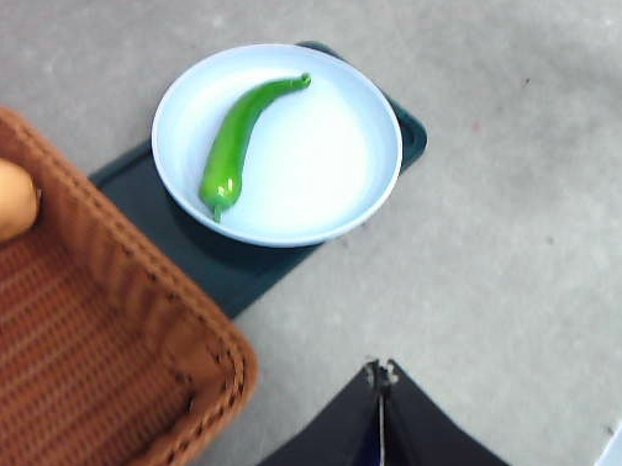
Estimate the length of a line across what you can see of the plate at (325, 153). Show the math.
True size: about 20.2 cm
Edge pixels: (152, 145), (401, 145)
Size in the image = 401 - 152 = 249 px
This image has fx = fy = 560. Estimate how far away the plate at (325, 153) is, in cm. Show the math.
Distance from the camera = focal length * true size / size in the image = 560 * 20.2 / 249 = 45.4 cm
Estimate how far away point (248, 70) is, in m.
0.507
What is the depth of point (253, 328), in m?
0.415
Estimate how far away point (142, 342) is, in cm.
38.6
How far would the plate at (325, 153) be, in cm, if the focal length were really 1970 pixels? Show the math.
Distance from the camera = focal length * true size / size in the image = 1970 * 20.2 / 249 = 159.8 cm
